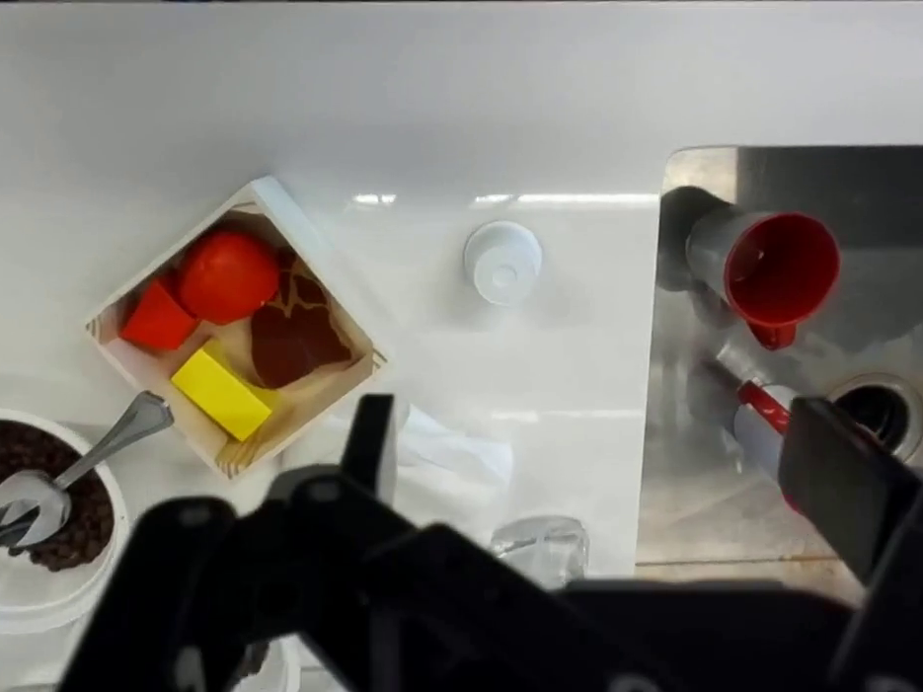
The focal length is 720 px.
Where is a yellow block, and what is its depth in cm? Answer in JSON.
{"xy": [236, 404], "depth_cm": 46.6}
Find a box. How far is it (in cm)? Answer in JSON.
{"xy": [333, 384], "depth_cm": 47.8}
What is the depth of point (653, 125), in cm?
45.3
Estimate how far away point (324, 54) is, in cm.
43.8
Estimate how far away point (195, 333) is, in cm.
48.2
